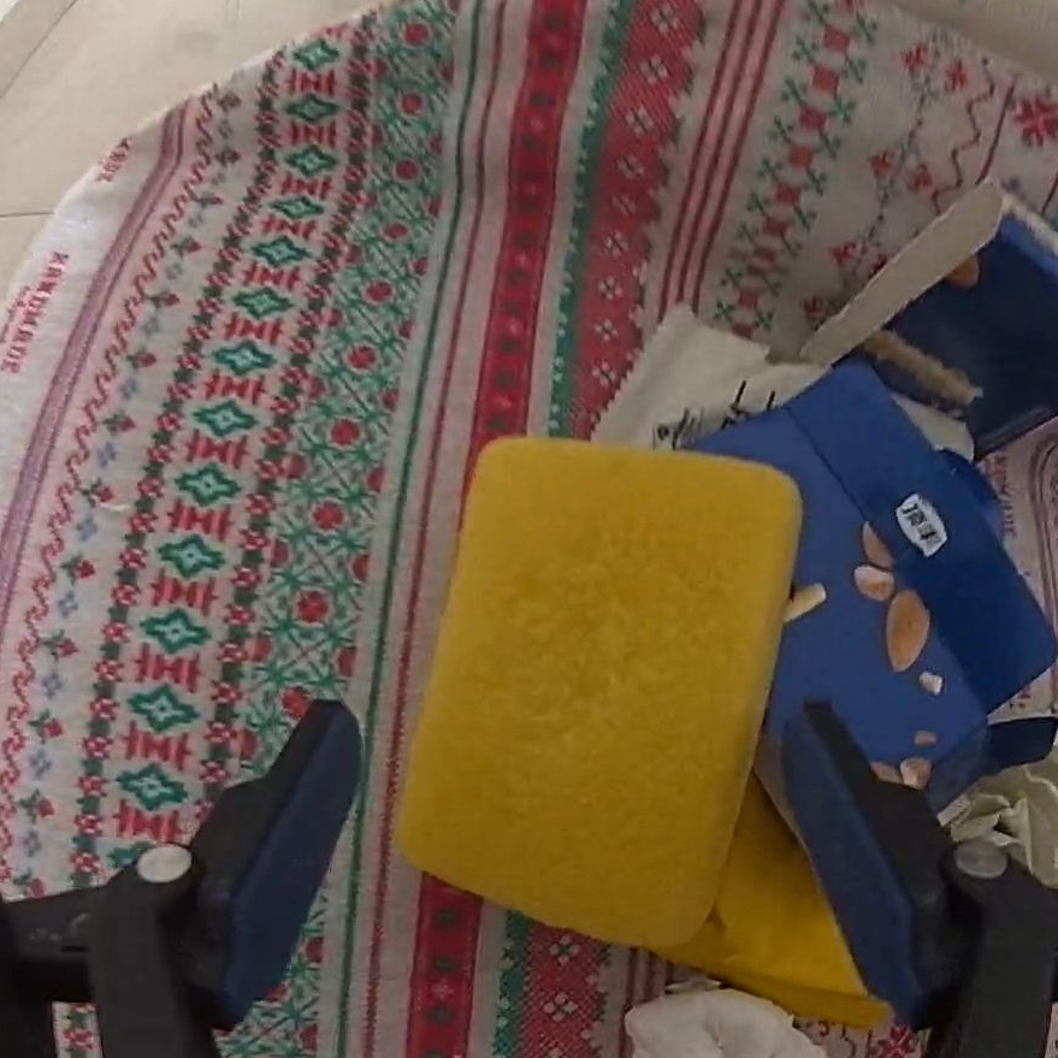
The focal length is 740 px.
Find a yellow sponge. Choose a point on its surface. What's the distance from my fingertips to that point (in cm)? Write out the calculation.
Where the fingertips would meet: pixel (568, 723), depth ≈ 13.1 cm
Yellow sponge: pixel (602, 669), depth ≈ 11.5 cm
Forward = object depth − fingertip depth = 11.5 − 13.1 = -1.6 cm
Right of the fingertips ≈ 0.5 cm
Down from the fingertips ≈ -1.3 cm
Distance = √(forward² + right² + down²) = √((-1.6)² + 0.5² + (-1.3)²) = 2.1 cm
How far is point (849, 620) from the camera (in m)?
0.145
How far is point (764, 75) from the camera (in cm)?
14.8
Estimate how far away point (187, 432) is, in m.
0.159
